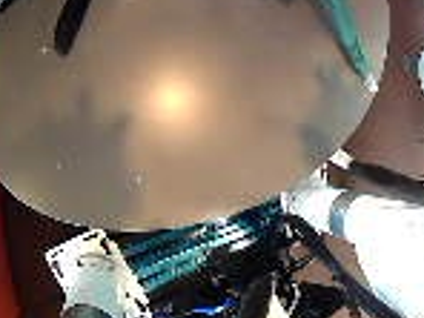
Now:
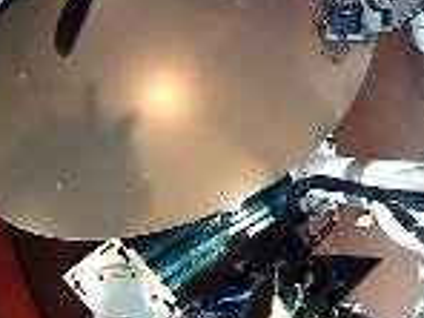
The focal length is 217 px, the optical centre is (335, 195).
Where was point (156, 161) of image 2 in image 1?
[151, 163]
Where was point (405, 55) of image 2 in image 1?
[409, 95]
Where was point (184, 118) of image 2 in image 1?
[180, 127]
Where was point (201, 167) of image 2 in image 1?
[194, 177]
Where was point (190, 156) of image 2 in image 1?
[185, 164]
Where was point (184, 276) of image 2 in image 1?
[160, 280]
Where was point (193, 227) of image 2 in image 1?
[177, 234]
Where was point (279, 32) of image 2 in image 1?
[288, 60]
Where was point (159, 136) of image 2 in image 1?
[153, 140]
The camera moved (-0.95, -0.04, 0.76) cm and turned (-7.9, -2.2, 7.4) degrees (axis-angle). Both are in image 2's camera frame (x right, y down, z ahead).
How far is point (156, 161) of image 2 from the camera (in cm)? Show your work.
In image 1: (151, 163)
Lens distortion: too large to triangulate
Depth by eye ~ 21.4 cm
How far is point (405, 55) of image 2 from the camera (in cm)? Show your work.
In image 1: (409, 95)
Lens distortion: too large to triangulate
Depth by eye ~ 198.2 cm
